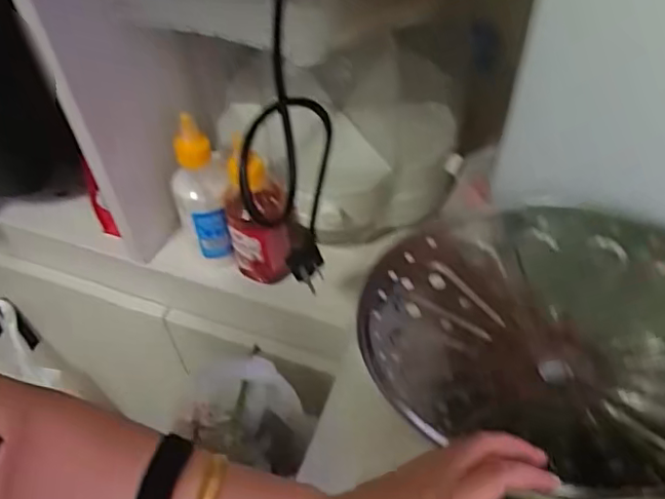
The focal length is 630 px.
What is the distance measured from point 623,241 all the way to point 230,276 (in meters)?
0.40

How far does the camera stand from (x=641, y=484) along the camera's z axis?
483mm

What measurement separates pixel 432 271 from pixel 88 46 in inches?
13.81

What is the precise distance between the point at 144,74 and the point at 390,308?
11.59 inches

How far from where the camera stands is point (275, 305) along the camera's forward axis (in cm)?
63.8

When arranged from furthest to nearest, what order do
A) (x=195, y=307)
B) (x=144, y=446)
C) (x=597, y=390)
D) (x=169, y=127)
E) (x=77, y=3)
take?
(x=195, y=307) → (x=169, y=127) → (x=77, y=3) → (x=597, y=390) → (x=144, y=446)

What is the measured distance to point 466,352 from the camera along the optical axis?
1.513 feet

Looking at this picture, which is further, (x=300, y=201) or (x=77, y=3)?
(x=300, y=201)

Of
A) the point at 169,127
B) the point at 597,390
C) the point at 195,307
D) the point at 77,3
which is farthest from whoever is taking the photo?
the point at 195,307

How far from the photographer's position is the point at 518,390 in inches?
18.30

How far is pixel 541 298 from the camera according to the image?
0.41 metres

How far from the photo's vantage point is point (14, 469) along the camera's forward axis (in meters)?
0.37

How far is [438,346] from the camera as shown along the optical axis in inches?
18.45

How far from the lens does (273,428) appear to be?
0.65 meters

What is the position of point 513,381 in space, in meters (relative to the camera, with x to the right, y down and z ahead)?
(0.132, 0.096, 0.462)

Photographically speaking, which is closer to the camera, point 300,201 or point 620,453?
point 620,453

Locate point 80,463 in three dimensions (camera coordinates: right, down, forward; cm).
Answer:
(-15.0, 12.7, 37.7)

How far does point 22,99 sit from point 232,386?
35.3 centimetres

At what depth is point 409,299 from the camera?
0.45 meters

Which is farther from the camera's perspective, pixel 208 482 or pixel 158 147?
pixel 158 147

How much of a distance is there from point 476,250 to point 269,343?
1.175 ft

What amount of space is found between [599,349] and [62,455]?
34.3cm

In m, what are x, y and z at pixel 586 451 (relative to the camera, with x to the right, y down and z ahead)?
(0.192, 0.152, 0.480)
